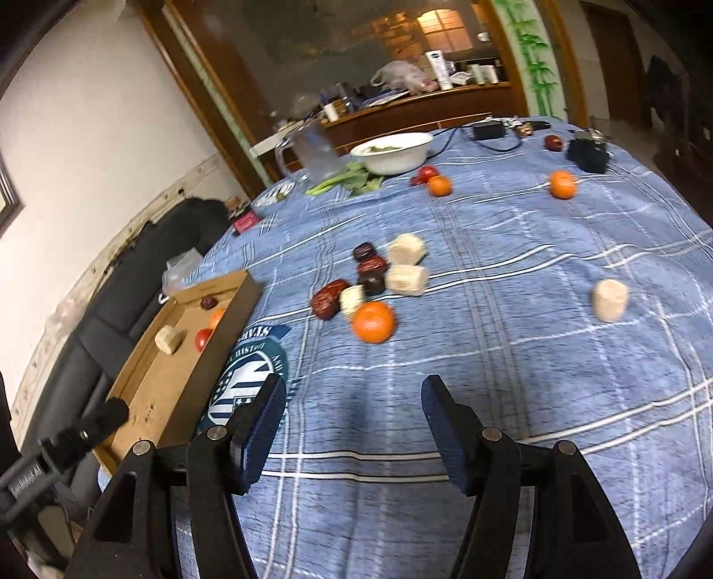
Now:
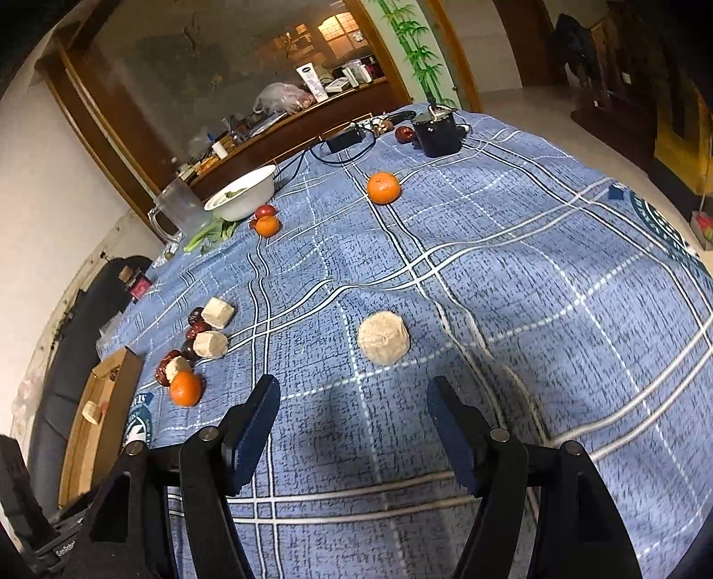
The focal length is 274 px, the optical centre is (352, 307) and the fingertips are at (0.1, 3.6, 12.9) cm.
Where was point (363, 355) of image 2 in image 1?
[590, 312]
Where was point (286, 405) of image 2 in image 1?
[532, 345]
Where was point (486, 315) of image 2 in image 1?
[662, 300]
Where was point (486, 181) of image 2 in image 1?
[637, 205]
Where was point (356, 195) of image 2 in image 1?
[531, 183]
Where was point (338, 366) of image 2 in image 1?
[571, 317]
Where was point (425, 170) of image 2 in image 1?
[590, 181]
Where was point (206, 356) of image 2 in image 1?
[402, 290]
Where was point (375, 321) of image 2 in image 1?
[610, 285]
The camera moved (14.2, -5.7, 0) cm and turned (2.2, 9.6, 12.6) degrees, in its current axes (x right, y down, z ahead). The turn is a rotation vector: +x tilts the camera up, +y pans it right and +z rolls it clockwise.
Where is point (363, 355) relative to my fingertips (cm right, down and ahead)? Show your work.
Same point in image 1: (590, 312)
Lens distortion: too large to triangulate
Depth ≈ 17.4 cm
Right of the camera = (x - centre x) × depth / focal length = (363 - 352) × 17.4 / 274 = 0.7 cm
Down from the camera = (y - centre y) × depth / focal length = (355 - 307) × 17.4 / 274 = 3.0 cm
From the fingertips = (right, down, depth) - fingertips = (0.7, 3.0, 17.4) - (0.1, 3.6, 12.9) = (0.6, -0.6, 4.5) cm
Between the fingers? no
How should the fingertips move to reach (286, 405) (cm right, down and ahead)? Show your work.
Same point in image 1: (532, 345)
Lens distortion: too large to triangulate
Depth ≈ 17.4 cm
Right of the camera ≈ -4.4 cm
Down from the camera ≈ 6.6 cm
From the fingertips = (right, down, depth) - fingertips = (-4.4, 6.6, 17.4) - (0.1, 3.6, 12.9) = (-4.5, 3.0, 4.5) cm
Between the fingers? no
